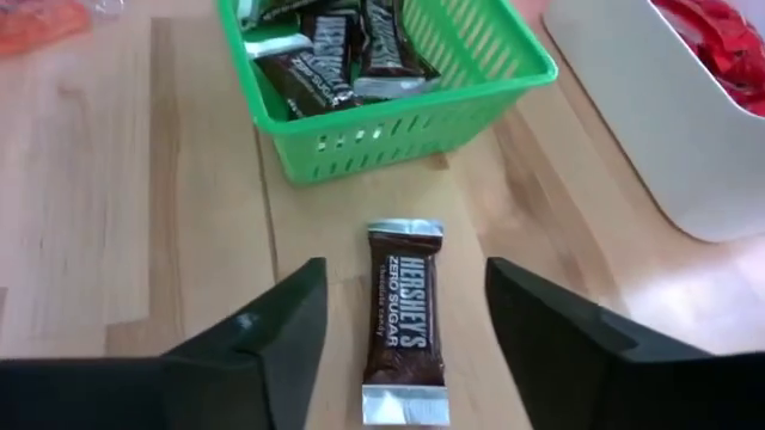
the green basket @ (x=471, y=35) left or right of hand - right
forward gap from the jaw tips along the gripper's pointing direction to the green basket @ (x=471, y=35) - 0.10 meters
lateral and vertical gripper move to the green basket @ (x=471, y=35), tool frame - right 0.03 meters and up 0.07 meters
